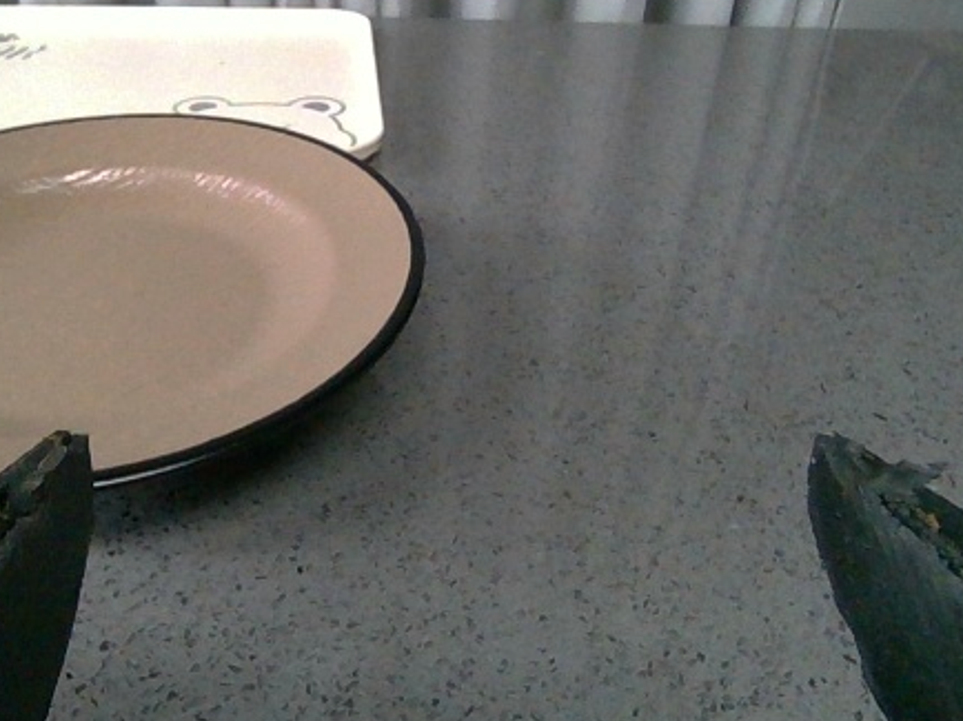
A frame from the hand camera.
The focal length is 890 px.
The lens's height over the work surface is 195 mm.
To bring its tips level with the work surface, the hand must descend 125 mm.
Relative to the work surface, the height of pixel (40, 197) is 32 mm.
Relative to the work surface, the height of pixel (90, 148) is 44 mm.
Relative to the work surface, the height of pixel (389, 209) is 50 mm.
